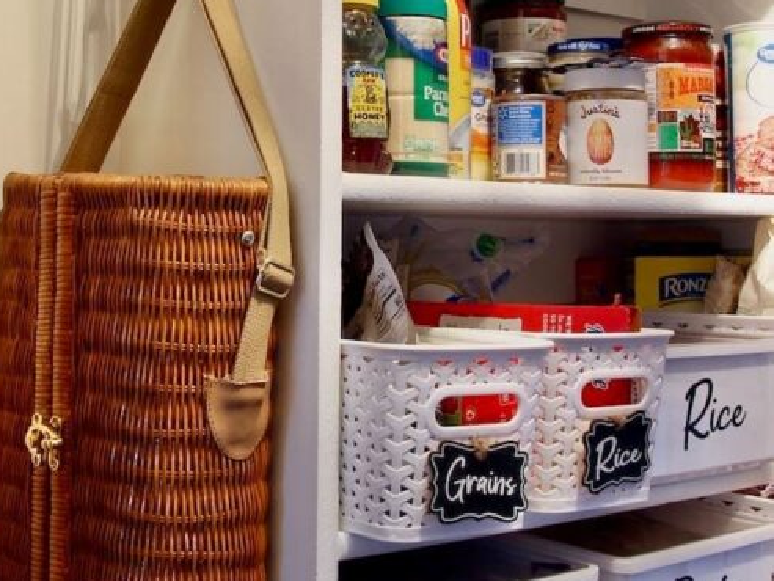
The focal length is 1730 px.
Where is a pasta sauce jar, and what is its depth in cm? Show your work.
Location: (679, 102)
Edge pixels: (669, 22), (688, 189)
Size in the image = sqrt((688 - 669)^2 + (189 - 22)^2) = 168 px
True size: about 16.2 cm
Depth = focal length * true size / size in the image = 1730 * 16.2 / 168 = 166.8 cm
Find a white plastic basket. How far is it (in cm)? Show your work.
Location: (423, 423)
Edge pixels: (341, 506), (545, 338)
Size in the image = sqrt((545 - 341)^2 + (506 - 338)^2) = 264 px
True size: about 20.7 cm
Depth = focal length * true size / size in the image = 1730 * 20.7 / 264 = 135.6 cm
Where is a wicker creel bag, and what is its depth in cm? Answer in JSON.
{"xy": [143, 401], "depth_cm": 133.7}
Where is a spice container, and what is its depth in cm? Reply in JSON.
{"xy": [416, 79], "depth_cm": 148.2}
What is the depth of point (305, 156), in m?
1.39
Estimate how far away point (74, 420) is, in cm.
138.6
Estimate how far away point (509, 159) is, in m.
1.57
